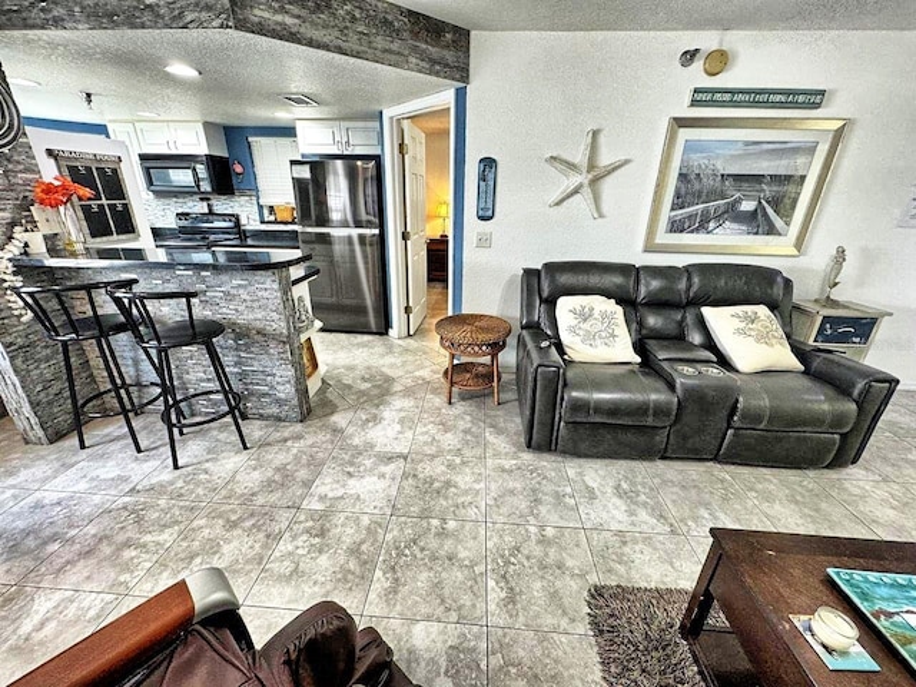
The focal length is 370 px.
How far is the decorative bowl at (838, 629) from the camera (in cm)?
85.4
